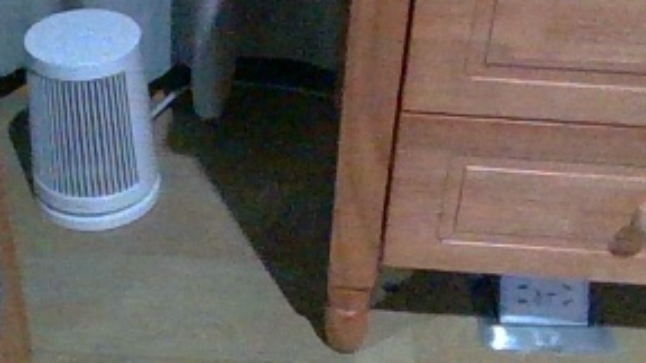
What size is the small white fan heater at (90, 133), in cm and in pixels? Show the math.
Physical size ≈ 22.7 cm
Endpoints: (74, 10), (103, 230)
Size in the image = sqrt((103 - 74)^2 + (230 - 10)^2) = 222 px
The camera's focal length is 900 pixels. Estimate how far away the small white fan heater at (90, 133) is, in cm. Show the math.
Depth = focal length * physical size / size in the image = 900 * 22.7 / 222 = 92.0 cm
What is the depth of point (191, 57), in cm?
106.2
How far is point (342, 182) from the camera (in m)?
0.669
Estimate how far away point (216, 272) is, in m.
0.865
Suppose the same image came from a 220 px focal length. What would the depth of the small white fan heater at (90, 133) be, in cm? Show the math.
Depth = focal length * physical size / size in the image = 220 * 22.7 / 222 = 22.5 cm
